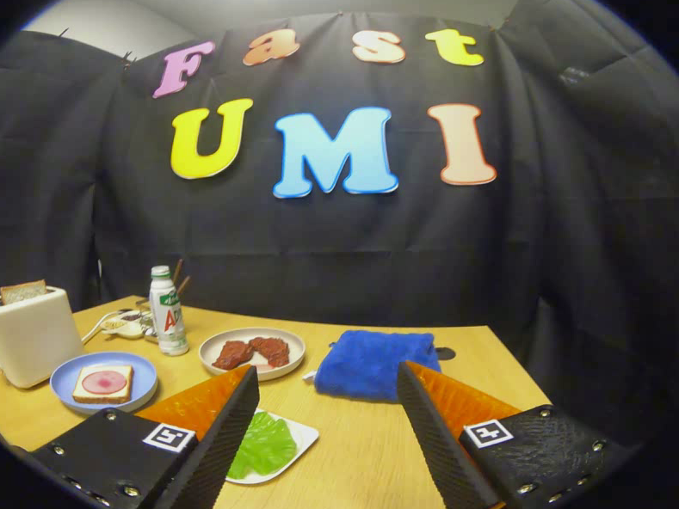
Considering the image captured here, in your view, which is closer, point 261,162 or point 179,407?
point 179,407

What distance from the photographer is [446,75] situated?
48.1 cm

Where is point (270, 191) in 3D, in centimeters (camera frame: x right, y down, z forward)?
(-17.0, -18.0, 67.0)

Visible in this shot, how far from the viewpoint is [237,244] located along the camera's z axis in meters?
0.712

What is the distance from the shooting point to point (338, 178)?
63.6 cm

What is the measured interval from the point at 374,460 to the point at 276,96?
80.4cm

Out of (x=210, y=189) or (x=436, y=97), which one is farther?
(x=210, y=189)

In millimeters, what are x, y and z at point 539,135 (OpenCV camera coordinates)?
(461, -313, 468)

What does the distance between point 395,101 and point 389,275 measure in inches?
18.20

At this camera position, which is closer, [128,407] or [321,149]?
[128,407]

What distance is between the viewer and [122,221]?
0.787 meters

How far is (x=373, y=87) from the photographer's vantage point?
530mm

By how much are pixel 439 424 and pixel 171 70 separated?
1.048 metres

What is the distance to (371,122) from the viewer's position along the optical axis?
572 millimetres

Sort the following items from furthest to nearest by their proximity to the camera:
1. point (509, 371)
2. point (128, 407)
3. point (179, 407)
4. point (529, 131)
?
point (529, 131)
point (509, 371)
point (128, 407)
point (179, 407)

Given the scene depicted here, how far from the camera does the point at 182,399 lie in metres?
0.086

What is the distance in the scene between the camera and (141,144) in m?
0.695

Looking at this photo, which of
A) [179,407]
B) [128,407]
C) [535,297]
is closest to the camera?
[179,407]

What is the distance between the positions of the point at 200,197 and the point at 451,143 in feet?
2.185

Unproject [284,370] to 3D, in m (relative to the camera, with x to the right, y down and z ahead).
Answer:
(-0.084, 0.205, 0.396)

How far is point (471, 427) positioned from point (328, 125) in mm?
666

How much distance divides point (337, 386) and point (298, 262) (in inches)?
15.74

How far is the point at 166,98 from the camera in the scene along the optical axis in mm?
624
